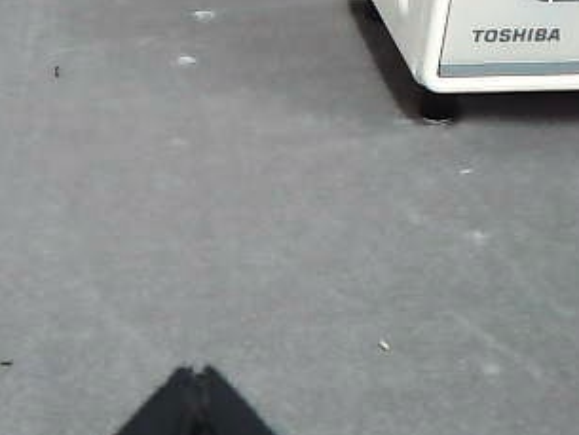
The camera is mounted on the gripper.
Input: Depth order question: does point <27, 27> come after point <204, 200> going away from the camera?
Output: yes
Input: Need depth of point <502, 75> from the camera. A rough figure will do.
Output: Around 43 centimetres.
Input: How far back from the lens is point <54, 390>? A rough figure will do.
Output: Around 28 centimetres.
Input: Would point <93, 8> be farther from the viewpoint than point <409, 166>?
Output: yes
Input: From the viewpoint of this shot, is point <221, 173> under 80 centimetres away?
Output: yes
